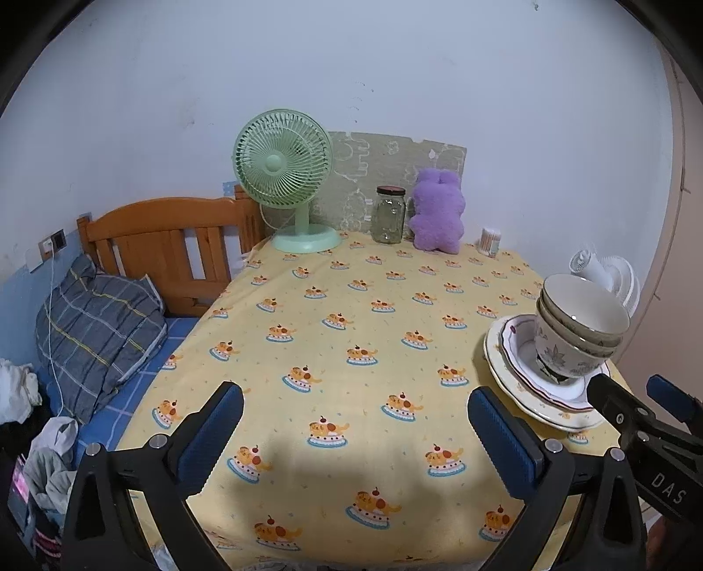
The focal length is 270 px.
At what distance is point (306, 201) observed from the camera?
521 mm

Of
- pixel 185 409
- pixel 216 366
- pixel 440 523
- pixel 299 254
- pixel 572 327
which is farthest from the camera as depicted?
pixel 299 254

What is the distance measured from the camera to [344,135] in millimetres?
596

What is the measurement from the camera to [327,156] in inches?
17.80

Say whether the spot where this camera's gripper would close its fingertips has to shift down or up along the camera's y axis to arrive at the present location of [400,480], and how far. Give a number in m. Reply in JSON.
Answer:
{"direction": "down", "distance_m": 0.115}

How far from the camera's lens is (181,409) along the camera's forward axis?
0.765ft

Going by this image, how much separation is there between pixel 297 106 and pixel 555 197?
798 mm

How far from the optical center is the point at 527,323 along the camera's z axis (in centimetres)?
32.2

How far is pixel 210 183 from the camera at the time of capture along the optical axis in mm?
662

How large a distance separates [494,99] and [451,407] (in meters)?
0.760

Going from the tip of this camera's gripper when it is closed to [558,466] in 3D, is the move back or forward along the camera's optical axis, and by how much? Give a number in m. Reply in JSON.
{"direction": "back", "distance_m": 0.080}

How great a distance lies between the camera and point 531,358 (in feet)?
0.956

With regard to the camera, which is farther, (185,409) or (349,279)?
(349,279)

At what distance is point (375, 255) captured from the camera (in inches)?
23.36

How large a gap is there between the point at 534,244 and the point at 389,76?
658 millimetres

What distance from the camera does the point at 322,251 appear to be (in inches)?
23.62

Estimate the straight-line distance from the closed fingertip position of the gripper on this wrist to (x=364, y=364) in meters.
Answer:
0.190

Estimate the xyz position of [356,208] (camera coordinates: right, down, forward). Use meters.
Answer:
(0.006, -0.267, 0.704)

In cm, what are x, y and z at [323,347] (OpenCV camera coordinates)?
(-3.9, 5.1, 33.8)

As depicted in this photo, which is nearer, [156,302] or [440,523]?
[440,523]

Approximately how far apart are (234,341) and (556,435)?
41.5 centimetres

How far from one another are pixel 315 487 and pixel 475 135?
2.620 ft

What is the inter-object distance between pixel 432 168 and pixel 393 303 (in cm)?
43.7

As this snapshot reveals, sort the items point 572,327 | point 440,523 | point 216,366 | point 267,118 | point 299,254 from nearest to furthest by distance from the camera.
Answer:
point 440,523, point 572,327, point 216,366, point 267,118, point 299,254

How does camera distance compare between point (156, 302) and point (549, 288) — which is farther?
point (156, 302)

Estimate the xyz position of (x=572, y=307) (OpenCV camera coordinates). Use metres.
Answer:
(0.276, 0.001, 0.260)

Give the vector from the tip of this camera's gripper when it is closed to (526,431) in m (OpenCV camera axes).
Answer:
(0.058, 0.007, -0.060)
